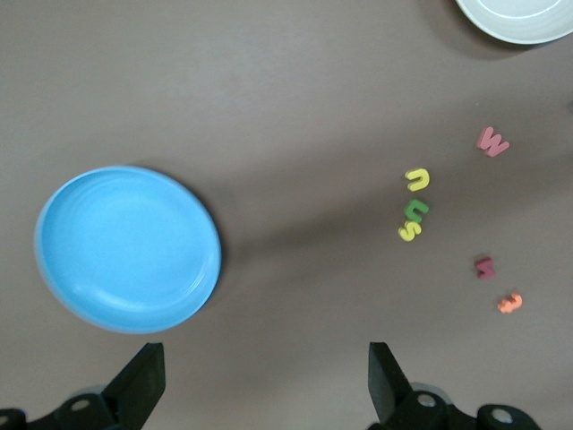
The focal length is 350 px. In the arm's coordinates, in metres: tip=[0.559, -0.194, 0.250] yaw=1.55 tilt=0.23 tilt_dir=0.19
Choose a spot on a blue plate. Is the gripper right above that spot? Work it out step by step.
Blue plate: pixel (128, 245)
Where the gripper would land: (268, 205)
Offset right in the image ≈ -0.164 m
Offset up in the image ≈ -0.040 m
Image right, in the arm's axes = (cos(yaw), sin(yaw)) = (cos(1.55), sin(1.55)) = (0.021, 1.000)
Image up, in the arm's axes = (-sin(yaw), cos(yaw)) = (-1.000, 0.021)
Move = offset right × image right + offset up × image up = -0.164 × (0.021, 1.000) + (-0.040) × (-1.000, 0.021) = (0.037, -0.165) m
New position = tip + move = (0.559, -0.194) + (0.037, -0.165) = (0.596, -0.359) m
Distance to move = √(0.037² + (-0.165)²) = 0.169 m
Lined up (within 0.02 m)? 0.169 ≥ 0.02, so no
